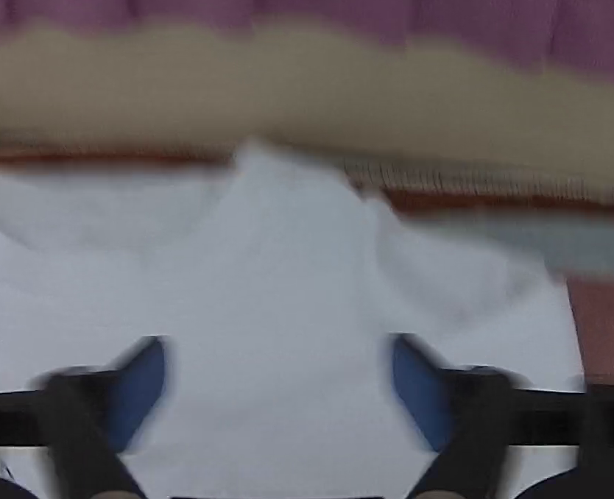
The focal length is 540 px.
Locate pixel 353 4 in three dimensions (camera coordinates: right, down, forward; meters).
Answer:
(0.019, -0.097, 0.207)

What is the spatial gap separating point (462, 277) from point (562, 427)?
0.159 m

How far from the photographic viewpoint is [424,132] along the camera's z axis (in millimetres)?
259

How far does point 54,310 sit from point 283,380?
103mm

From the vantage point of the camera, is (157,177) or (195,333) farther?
(157,177)

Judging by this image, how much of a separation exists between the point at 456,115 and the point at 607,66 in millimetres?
76

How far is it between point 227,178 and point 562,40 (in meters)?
0.165

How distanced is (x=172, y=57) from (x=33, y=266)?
116 millimetres

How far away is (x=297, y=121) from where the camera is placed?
0.263 metres

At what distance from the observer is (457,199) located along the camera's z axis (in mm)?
265

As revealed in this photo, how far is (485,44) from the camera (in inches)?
8.36

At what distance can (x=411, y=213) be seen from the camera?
261 mm

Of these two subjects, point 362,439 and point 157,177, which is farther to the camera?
point 157,177

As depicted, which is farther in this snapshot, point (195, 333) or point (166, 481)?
point (195, 333)

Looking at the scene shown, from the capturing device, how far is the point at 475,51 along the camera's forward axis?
8.53 inches

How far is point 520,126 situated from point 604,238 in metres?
0.073

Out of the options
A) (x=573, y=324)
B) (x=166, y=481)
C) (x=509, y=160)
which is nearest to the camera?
(x=166, y=481)

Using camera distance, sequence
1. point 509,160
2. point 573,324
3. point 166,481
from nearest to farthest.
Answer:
point 166,481 < point 573,324 < point 509,160

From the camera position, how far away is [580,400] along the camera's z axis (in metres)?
0.085

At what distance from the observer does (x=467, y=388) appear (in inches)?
3.67

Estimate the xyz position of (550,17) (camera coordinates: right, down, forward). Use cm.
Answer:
(9.9, -9.2, 19.5)

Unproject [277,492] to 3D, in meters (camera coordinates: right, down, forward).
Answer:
(-0.009, 0.085, 0.183)

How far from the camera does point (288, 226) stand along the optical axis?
25.0cm
